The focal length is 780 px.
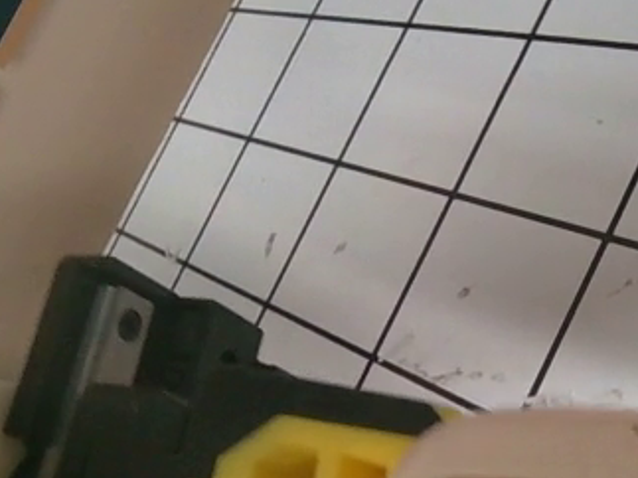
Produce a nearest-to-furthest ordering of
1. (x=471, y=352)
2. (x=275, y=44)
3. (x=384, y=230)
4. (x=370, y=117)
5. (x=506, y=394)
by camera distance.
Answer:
(x=506, y=394) → (x=471, y=352) → (x=384, y=230) → (x=370, y=117) → (x=275, y=44)

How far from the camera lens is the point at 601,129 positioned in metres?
0.384

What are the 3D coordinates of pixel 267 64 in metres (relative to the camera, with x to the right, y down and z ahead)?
(-0.035, -0.127, 0.607)

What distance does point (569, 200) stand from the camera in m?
0.379

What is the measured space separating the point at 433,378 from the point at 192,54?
15.95 inches

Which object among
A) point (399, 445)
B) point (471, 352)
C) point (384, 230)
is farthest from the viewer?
point (384, 230)

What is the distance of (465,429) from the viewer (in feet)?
0.308

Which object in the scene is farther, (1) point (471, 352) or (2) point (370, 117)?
(2) point (370, 117)

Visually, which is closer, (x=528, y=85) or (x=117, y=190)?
(x=528, y=85)

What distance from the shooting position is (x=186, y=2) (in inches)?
28.68

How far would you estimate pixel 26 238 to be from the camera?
2.256 feet

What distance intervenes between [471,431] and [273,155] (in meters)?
0.472

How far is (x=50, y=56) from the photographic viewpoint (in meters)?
0.674

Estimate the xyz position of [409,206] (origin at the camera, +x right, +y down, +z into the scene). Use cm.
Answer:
(5.3, -1.8, 45.0)

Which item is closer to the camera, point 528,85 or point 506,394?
point 506,394

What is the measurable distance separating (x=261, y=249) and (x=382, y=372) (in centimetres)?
14.4

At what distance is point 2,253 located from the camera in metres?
0.679

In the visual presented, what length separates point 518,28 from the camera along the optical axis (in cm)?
45.0

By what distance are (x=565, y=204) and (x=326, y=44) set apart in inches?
9.82

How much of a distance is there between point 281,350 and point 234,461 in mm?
340

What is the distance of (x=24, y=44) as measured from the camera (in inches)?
26.03

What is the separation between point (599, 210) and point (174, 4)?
18.75 inches

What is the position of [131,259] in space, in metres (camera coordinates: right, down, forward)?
(-0.141, 0.018, 0.623)
